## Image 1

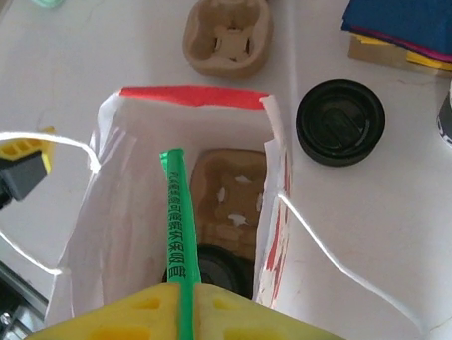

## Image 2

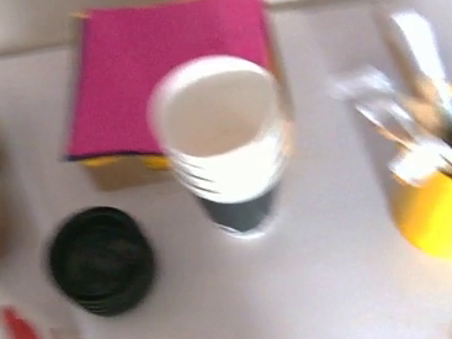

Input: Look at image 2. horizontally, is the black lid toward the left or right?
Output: left
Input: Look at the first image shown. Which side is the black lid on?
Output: right
